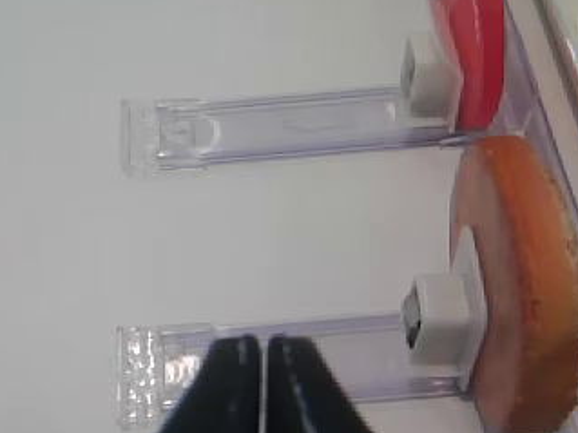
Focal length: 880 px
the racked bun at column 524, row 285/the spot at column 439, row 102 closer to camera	The racked bun at column 524, row 285.
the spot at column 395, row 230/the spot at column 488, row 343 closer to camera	The spot at column 488, row 343.
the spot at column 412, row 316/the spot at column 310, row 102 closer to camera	The spot at column 412, row 316.
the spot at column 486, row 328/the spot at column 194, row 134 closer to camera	The spot at column 486, row 328.
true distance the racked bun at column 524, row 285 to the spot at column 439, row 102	0.139 m.
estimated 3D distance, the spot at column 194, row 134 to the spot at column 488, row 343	0.177 m.
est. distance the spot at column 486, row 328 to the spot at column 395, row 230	0.090 m.
